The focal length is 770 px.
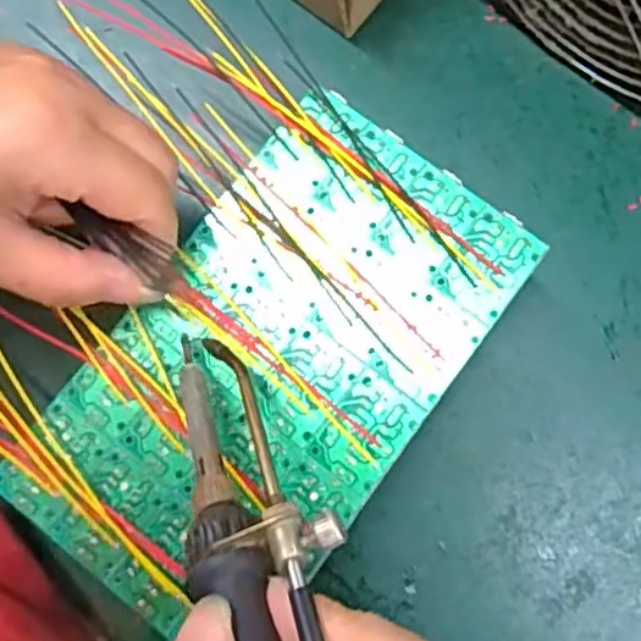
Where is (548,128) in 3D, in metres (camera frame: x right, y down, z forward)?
(0.101, -0.085, 0.321)

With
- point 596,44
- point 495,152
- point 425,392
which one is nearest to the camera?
point 425,392

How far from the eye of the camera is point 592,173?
0.318 m

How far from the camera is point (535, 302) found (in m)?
0.316

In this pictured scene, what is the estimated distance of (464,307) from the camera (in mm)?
261

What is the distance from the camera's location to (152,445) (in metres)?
0.267

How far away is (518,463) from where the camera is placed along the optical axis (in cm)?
31.1

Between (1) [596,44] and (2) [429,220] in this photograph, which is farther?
(1) [596,44]

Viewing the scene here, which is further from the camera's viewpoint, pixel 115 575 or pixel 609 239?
pixel 609 239

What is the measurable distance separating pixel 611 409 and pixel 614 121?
0.405 feet

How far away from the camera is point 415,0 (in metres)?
0.333

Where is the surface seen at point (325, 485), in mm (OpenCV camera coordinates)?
(3, 52, 261)

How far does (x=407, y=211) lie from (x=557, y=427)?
114 millimetres

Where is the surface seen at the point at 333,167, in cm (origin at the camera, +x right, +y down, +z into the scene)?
(0.6, -5.6, 27.0)

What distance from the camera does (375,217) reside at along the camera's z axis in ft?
0.878

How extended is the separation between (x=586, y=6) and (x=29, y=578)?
0.294 m

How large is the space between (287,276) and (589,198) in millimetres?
140

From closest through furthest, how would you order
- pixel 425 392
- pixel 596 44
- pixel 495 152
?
pixel 425 392
pixel 596 44
pixel 495 152

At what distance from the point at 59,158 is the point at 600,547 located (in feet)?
0.797

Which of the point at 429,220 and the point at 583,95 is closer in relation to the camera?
the point at 429,220

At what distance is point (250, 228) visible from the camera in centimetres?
27.2

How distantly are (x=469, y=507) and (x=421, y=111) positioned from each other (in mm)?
167

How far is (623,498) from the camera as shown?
30.6 cm
